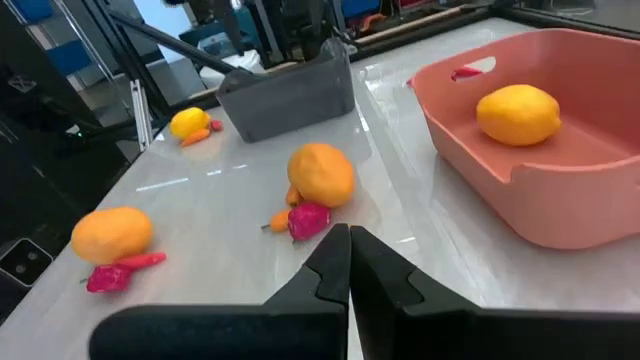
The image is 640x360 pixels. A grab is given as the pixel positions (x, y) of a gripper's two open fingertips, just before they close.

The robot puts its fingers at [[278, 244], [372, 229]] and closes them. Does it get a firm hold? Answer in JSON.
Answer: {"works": false, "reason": "slips"}

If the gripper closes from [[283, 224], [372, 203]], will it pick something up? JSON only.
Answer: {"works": false, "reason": "slips"}

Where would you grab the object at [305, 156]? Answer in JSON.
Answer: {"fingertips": [[279, 193], [366, 169]]}

